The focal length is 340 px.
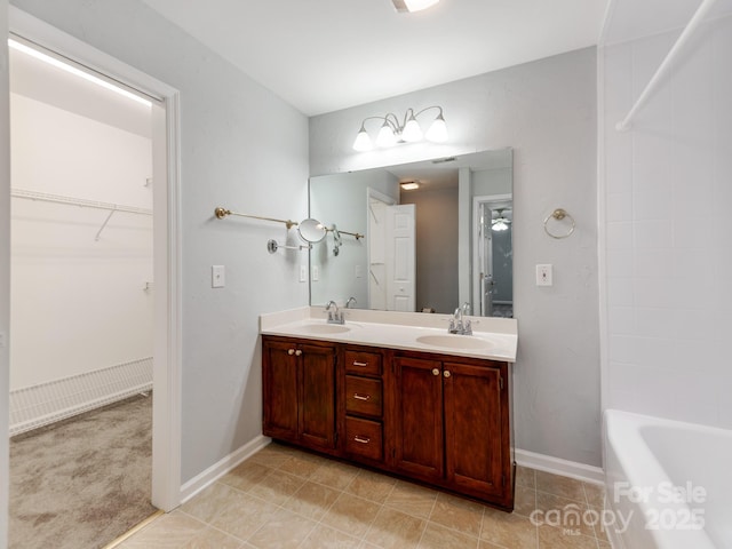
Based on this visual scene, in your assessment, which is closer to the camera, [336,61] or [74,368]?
[336,61]

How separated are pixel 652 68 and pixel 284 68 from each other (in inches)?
77.0

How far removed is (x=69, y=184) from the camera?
2656 mm

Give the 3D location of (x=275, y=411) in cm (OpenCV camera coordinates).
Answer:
(-58, 87, 215)

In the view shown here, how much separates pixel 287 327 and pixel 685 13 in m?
2.62

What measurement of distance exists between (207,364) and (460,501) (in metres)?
1.48

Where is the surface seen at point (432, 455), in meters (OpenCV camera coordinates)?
(0.33, 0.91, 1.68)

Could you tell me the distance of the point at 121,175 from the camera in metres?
3.02

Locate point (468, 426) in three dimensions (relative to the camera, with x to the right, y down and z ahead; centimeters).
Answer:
(49, 72, 160)

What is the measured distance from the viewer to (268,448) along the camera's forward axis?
217cm

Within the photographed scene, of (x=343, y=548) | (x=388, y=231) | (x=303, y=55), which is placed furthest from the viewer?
(x=388, y=231)

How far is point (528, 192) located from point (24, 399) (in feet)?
12.0

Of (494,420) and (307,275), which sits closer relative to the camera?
(494,420)

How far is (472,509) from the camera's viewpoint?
1603 mm

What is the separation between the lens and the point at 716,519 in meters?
1.30

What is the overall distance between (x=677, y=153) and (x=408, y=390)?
1.73 metres

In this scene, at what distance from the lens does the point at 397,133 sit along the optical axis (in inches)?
90.4

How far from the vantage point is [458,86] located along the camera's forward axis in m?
2.14

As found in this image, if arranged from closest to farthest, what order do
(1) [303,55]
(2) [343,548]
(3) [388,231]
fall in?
(2) [343,548] → (1) [303,55] → (3) [388,231]

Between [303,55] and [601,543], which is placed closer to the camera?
[601,543]

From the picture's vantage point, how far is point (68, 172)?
2.65 meters

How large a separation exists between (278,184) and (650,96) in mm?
2134

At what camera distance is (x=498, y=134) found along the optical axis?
2.03 m
